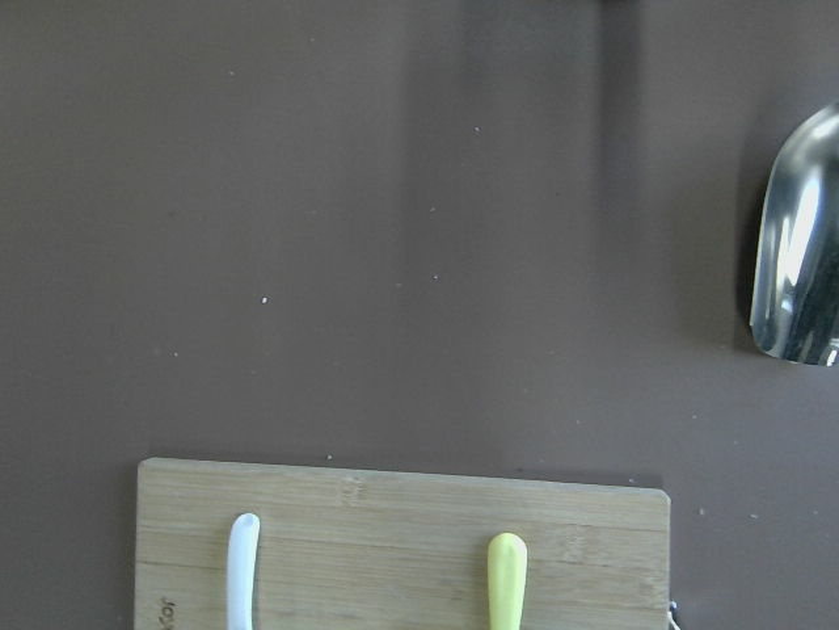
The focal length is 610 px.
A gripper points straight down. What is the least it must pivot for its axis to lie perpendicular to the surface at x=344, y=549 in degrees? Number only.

1

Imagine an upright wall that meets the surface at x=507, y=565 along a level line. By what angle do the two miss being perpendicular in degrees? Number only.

5

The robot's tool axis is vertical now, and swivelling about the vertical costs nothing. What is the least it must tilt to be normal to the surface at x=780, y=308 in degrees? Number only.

18

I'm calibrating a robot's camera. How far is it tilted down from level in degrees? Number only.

82

